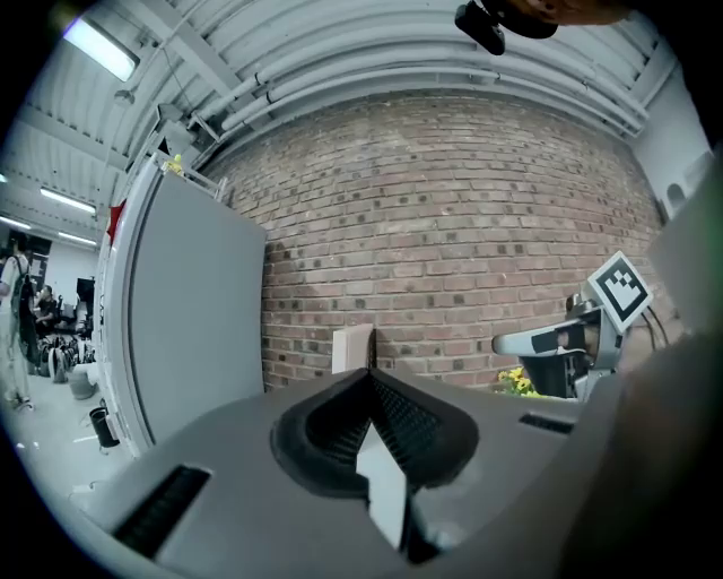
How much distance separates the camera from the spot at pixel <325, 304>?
67.4 centimetres

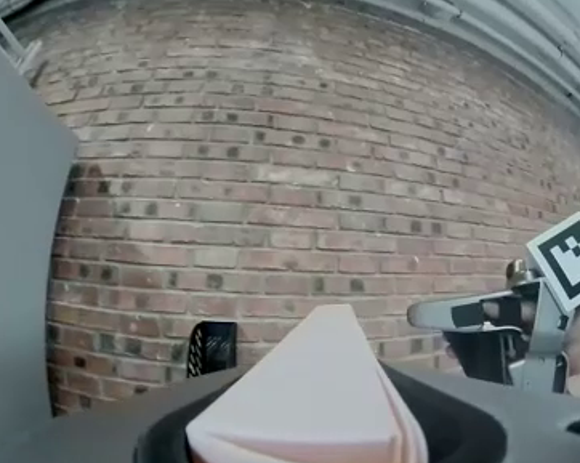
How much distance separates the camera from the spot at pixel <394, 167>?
70.7 centimetres

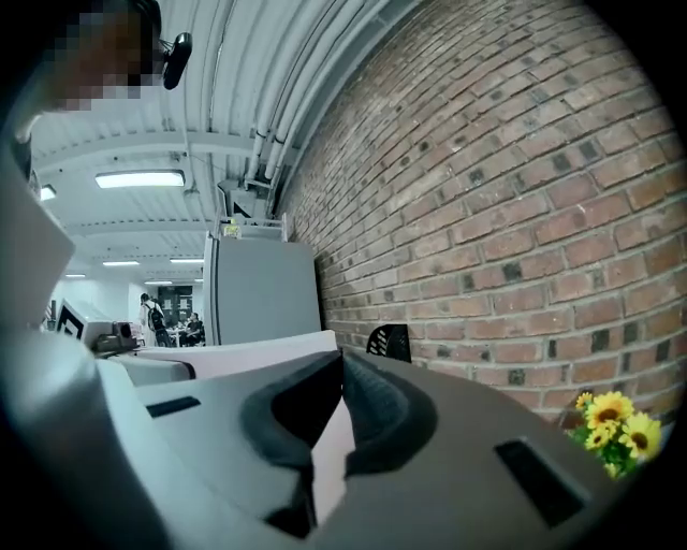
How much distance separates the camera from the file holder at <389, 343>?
42.3 centimetres

